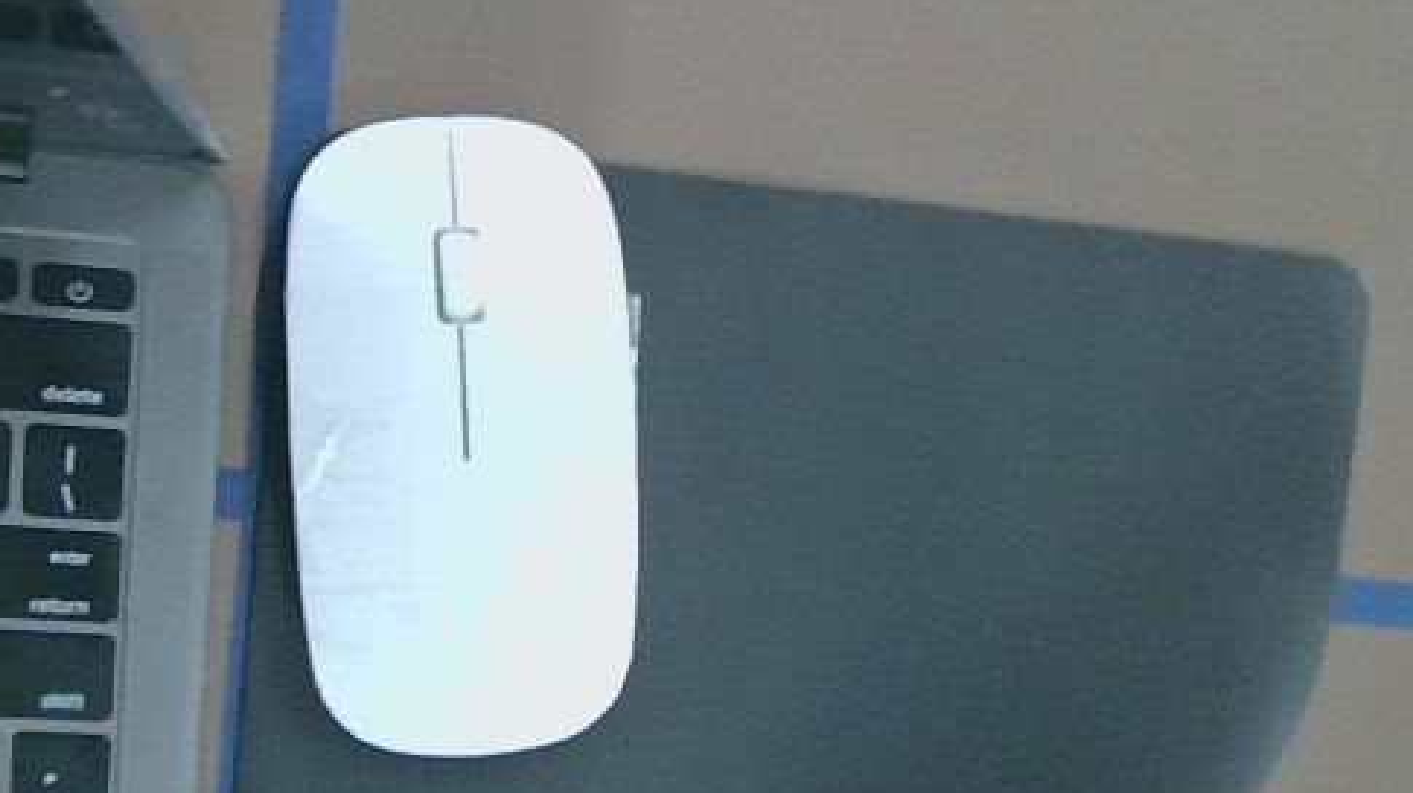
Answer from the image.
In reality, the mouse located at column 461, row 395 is 6 cm wide.
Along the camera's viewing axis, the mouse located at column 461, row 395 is 24 cm out.
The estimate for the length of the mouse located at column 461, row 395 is 12 cm.
